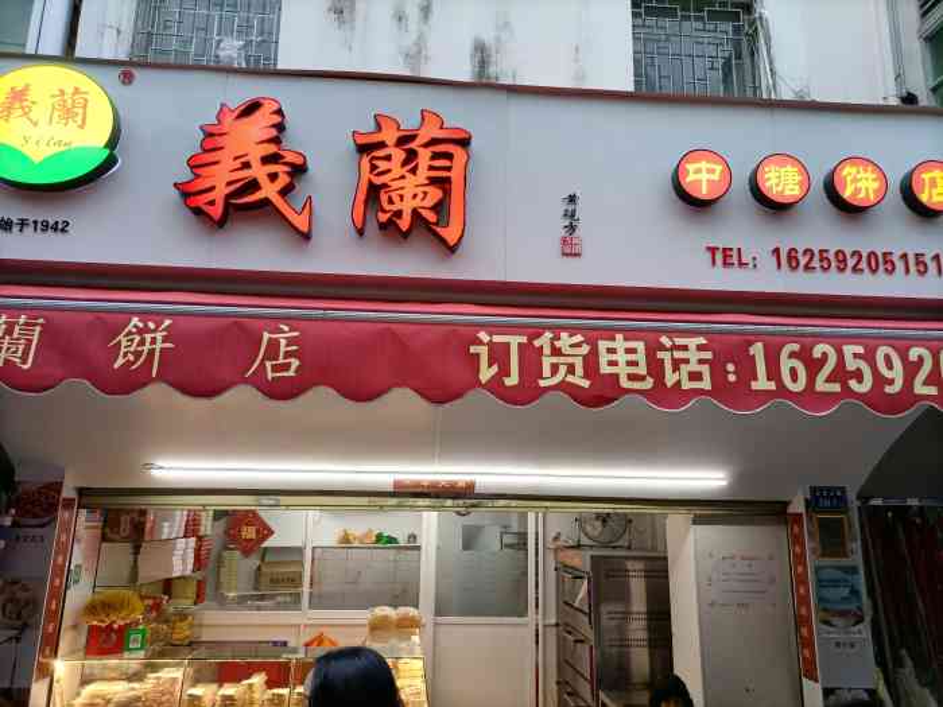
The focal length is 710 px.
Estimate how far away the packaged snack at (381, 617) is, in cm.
380.0
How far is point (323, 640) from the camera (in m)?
3.803
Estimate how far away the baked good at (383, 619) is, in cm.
380.0
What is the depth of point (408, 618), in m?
3.761
